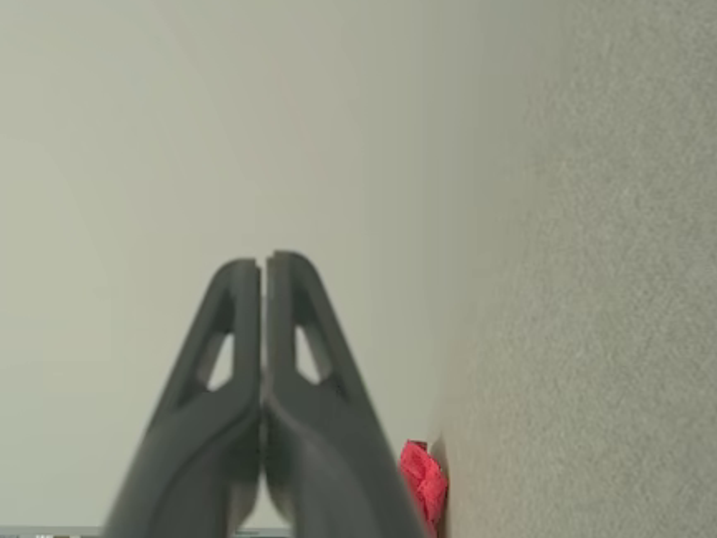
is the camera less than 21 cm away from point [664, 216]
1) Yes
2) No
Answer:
2)
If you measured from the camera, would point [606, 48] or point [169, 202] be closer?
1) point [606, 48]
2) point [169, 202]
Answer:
1)
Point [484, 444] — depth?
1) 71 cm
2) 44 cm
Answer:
2)
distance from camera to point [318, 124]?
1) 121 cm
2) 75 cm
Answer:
2)
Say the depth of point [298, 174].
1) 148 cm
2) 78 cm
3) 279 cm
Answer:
2)
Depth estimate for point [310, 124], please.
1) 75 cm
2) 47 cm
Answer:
1)
